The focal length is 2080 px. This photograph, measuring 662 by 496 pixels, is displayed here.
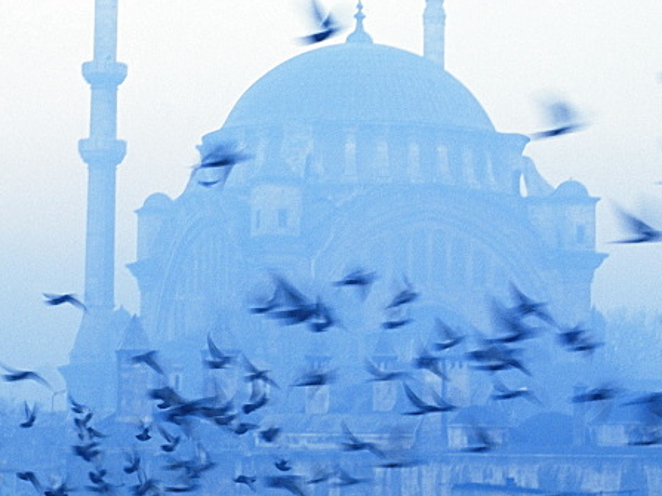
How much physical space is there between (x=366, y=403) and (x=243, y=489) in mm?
6518

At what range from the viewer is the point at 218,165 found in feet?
42.8

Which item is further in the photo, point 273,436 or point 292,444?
point 292,444

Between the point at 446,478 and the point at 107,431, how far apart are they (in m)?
9.80

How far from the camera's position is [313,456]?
200 feet

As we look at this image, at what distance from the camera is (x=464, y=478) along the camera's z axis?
5839 centimetres

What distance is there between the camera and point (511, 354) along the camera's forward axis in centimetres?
1511

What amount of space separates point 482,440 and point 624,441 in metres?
46.6

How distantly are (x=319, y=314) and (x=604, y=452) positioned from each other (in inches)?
1842

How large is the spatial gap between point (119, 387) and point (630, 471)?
15683 mm

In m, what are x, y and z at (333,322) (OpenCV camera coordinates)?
(0.02, 0.52, 14.74)

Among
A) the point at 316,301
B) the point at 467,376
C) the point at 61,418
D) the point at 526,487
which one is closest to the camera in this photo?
the point at 316,301

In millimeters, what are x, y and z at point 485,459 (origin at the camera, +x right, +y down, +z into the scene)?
(4372, 6014, 58980)

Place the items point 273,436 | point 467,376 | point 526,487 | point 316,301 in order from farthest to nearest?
1. point 467,376
2. point 526,487
3. point 273,436
4. point 316,301

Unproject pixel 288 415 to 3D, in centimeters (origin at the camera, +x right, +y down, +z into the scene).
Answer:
(-132, 515, 6425)

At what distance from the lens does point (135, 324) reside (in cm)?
6410

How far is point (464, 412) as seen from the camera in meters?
63.1

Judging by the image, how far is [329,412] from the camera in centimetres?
6450

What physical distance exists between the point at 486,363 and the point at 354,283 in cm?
179

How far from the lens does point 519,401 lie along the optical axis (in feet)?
255

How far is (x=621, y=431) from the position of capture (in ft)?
204

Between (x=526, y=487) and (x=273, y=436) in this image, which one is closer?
(x=273, y=436)

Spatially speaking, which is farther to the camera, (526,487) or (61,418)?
(61,418)
